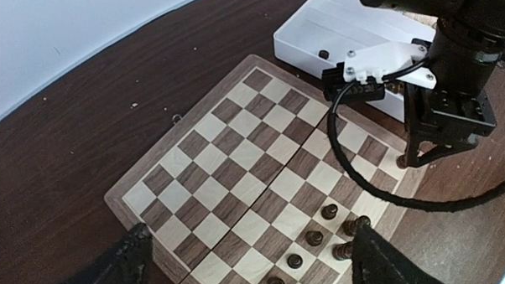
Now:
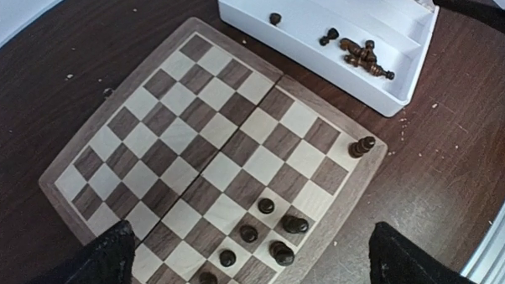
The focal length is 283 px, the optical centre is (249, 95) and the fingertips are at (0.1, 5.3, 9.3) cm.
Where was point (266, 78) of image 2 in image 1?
[321, 104]
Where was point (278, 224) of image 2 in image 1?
[339, 229]
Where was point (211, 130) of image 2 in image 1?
[276, 149]
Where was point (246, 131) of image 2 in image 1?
[307, 149]
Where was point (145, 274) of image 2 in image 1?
[213, 281]
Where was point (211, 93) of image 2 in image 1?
[275, 118]
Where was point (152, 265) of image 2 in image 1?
[220, 272]
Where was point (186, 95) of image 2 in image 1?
[252, 119]
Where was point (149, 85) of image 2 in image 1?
[217, 111]
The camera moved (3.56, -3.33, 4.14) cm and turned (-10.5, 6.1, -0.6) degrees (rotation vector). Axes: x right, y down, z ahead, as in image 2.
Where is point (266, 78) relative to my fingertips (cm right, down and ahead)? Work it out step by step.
Same point in image 1: (321, 104)
Lens distortion: small
With the camera's turn undone = (321, 104) rotated by (10.5, -6.1, 0.6) degrees = (290, 53)
Disparity in y = 53 − 78 = -25 px
Pixels from centre = 53 − 95 = -42 px
Depth = (focal length × move down − pixels from centre × move ahead) / disparity = (283 × (-3.33) − (-42) × 4.14) / (-25) = (-942.39 − (-173.88)) / (-25) = -768.51 / (-25) = 30.7 cm
Right of the camera = (x − centre x) × depth / focal length = (266 − 249) × 30.7 / 283 = 1.8 cm
Down from the camera = (y − centre y) × depth / focal length = (78 − 95) × 30.7 / 283 = -1.8 cm
From the fingertips = (right, down, depth) − fingertips = (1.8, -1.8, 30.7) − (0.1, 5.3, 9.3) = (1.7, -7.1, 21.4) cm
Between the fingers? no
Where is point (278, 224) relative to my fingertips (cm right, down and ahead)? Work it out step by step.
Same point in image 1: (339, 229)
Lens distortion: too large to triangulate
Depth ≈ 24.8 cm
Right of the camera ≈ 2.7 cm
Down from the camera ≈ 12.3 cm
From the fingertips = (right, down, depth) − fingertips = (2.7, 12.3, 24.8) − (0.1, 5.3, 9.3) = (2.6, 7.0, 15.5) cm
Between the fingers? no
